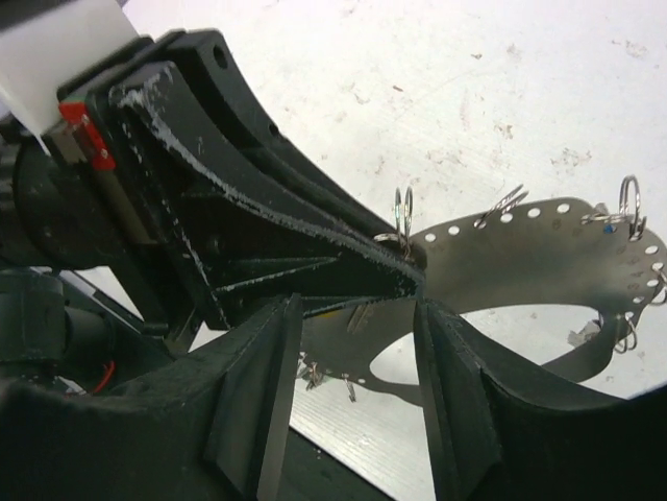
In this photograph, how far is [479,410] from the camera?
0.232ft

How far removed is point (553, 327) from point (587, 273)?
24.4 cm

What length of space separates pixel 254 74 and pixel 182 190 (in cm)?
42.9

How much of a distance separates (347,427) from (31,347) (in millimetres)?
252

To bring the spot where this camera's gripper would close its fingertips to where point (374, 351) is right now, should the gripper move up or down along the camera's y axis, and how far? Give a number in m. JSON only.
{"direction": "down", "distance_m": 0.031}

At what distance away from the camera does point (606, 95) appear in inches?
16.99

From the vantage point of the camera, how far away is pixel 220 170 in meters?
0.139

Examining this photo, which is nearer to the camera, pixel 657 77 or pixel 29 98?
pixel 29 98

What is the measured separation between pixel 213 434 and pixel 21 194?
13.7 centimetres

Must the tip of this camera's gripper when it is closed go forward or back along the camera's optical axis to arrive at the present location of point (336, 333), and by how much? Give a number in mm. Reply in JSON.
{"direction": "forward", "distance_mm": 66}

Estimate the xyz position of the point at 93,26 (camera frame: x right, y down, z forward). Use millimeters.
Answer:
(-73, -68, 142)

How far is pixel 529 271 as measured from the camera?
0.168 m

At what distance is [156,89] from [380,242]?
91 millimetres

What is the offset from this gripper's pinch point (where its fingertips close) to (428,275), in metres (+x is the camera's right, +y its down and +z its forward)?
(0.031, -0.008, 0.028)

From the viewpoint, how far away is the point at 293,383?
5.52 inches

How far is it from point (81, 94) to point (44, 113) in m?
0.012

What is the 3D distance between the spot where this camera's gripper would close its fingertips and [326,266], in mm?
23

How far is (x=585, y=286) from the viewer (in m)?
0.168

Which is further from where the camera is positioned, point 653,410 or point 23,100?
point 23,100

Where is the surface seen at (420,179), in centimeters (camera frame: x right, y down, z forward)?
(8.8, -7.1, 44.8)

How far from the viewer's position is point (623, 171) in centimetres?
40.6

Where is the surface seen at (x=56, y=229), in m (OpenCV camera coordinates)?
(-0.096, -0.007, 0.163)

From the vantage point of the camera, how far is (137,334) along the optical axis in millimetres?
456

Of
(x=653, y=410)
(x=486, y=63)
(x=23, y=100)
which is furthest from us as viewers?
(x=486, y=63)

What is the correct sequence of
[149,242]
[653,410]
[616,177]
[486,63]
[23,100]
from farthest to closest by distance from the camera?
[486,63] > [616,177] > [149,242] > [23,100] > [653,410]

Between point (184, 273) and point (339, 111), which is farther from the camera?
point (339, 111)

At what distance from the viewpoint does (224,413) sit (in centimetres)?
7.4
